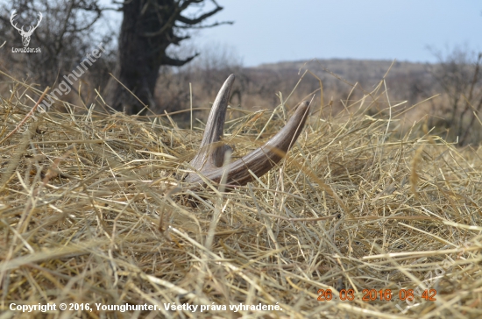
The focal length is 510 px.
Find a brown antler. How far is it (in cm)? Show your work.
Pixel: (248, 161)
Opposite edges: (190, 163), (304, 123)
Apparent span = √((304 − 190)² + (163 − 123)²) = 121 px
Physical span ≈ 19.0 cm
Distance from the camera = focal length × physical span ÷ apparent span = 510 × 19.0 ÷ 121 = 80.1 cm
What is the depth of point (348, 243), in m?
0.781
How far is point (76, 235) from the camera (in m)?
0.715
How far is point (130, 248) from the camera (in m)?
0.707
